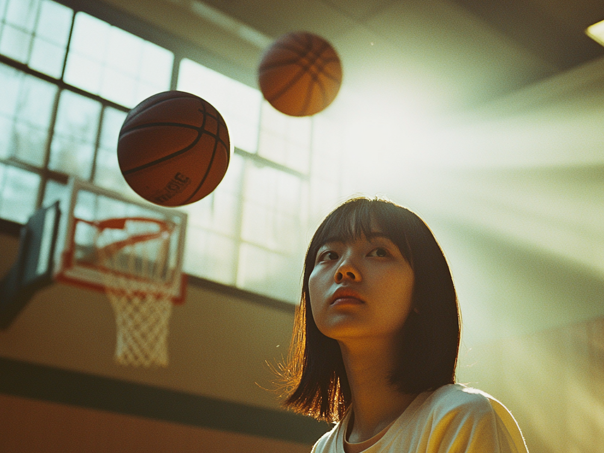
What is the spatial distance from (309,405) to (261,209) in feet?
16.5

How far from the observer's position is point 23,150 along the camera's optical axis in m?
5.39

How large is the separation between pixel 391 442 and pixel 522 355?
18.2 ft

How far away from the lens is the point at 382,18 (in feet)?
20.6

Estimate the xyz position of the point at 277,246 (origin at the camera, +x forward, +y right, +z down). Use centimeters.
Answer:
(666, -24, 19)

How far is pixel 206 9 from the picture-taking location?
21.6 ft

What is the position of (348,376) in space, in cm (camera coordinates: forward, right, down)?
(151, 10, 33)

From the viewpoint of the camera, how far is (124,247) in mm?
5023

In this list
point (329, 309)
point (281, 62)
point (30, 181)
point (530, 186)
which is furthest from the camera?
point (530, 186)

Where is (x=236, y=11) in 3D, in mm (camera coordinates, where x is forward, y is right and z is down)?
(6473, -621, -2044)

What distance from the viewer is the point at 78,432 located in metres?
5.09

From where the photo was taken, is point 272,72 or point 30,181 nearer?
point 272,72

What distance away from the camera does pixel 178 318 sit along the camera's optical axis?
587 centimetres

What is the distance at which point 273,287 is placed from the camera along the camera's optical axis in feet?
21.6

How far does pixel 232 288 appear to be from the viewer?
625cm

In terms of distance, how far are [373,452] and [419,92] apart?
6349 mm

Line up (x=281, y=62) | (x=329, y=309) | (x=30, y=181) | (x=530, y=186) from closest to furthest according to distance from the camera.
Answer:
(x=329, y=309) → (x=281, y=62) → (x=30, y=181) → (x=530, y=186)

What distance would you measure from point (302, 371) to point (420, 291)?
1.35 feet

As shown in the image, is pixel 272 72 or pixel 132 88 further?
pixel 132 88

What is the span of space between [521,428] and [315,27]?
13.9 ft

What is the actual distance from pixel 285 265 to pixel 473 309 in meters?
2.06

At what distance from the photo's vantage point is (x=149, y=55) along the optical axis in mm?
6411
